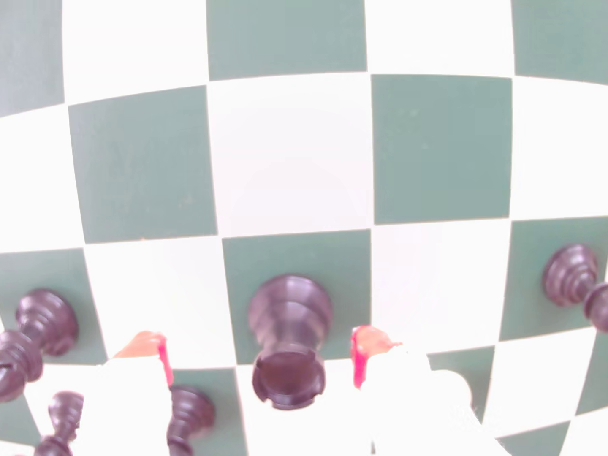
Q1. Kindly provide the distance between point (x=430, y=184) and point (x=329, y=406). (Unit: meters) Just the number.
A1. 0.069

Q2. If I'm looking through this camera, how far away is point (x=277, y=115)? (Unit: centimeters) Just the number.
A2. 11.7

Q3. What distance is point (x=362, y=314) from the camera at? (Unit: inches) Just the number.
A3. 5.2

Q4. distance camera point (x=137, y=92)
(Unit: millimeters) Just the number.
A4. 114

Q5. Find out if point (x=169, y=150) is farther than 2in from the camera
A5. yes

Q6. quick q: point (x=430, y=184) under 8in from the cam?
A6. yes

